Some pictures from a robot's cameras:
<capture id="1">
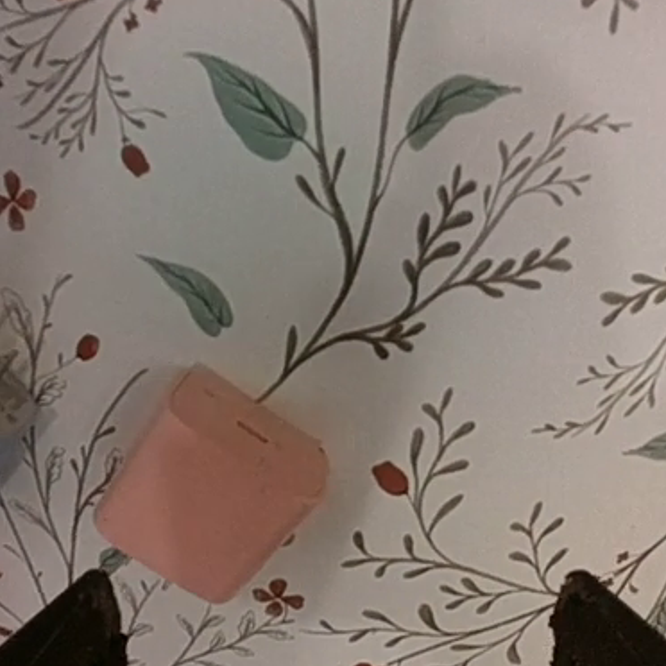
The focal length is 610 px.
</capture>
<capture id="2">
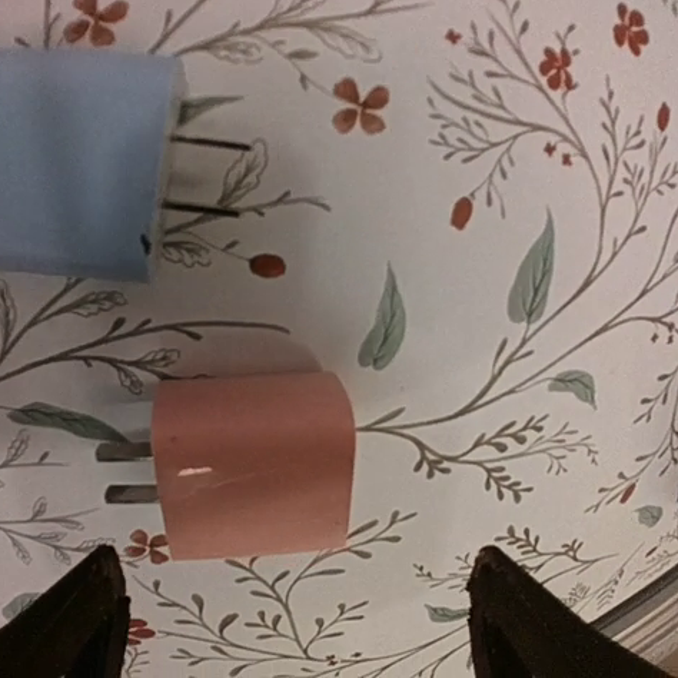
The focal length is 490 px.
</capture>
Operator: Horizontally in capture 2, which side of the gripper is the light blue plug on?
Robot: Left.
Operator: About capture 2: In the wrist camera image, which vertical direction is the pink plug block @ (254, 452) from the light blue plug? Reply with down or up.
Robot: Down.
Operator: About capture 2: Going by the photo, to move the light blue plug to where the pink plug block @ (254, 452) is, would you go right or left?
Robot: Right.
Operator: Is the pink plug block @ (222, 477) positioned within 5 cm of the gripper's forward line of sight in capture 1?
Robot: Yes.
